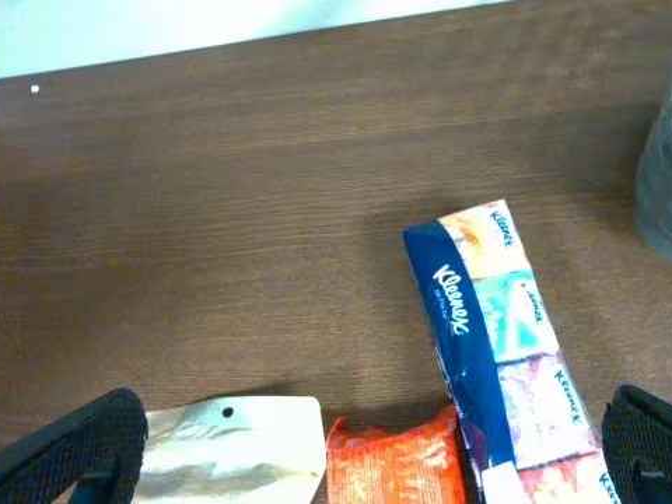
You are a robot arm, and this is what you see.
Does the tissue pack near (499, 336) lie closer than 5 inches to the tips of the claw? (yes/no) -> no
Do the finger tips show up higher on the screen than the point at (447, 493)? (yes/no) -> yes
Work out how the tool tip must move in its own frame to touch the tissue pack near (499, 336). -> right 2.5 inches, down 3.4 inches and forward 5.6 inches
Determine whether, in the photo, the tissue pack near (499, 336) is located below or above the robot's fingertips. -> above
